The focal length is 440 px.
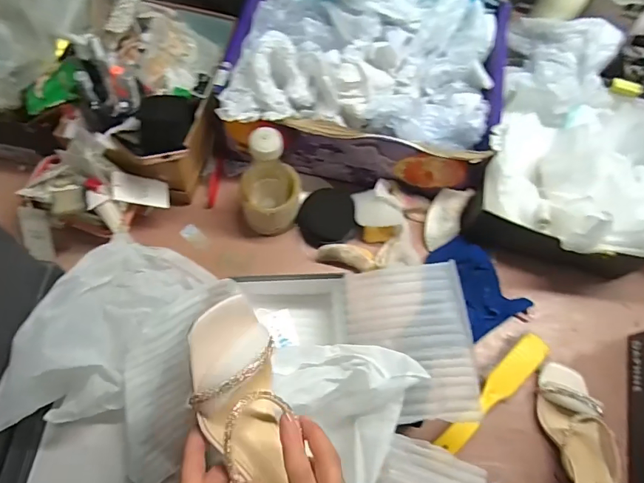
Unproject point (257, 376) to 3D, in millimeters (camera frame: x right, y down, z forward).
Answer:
(-58, 122, 385)

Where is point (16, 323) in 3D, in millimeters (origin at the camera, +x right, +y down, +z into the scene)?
(-357, 97, 493)

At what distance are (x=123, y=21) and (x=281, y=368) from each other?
24.33 inches

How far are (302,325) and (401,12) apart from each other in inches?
18.53

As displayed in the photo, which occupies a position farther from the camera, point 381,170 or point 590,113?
point 590,113

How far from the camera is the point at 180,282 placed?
577 millimetres

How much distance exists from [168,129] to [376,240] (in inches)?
14.16

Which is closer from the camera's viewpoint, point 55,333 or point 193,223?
point 55,333

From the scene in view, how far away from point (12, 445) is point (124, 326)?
19.6cm

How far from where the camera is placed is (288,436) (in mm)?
323

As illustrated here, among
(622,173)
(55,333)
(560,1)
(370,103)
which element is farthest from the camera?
(560,1)

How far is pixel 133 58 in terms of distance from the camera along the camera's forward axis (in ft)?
2.51

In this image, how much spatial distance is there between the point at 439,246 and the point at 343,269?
156 millimetres

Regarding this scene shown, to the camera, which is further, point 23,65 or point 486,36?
point 486,36

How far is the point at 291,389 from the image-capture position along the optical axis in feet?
1.58

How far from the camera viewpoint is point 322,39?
0.66m

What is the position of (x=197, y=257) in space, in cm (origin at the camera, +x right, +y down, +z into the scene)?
(-19.5, 2.6, 67.5)

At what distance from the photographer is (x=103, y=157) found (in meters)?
0.62

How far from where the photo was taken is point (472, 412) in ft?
1.73

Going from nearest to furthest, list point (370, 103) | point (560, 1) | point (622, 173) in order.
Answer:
point (370, 103), point (622, 173), point (560, 1)

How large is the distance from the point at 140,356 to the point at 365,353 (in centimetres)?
27.9

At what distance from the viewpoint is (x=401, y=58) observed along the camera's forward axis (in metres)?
0.69

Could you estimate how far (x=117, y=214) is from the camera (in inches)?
23.94
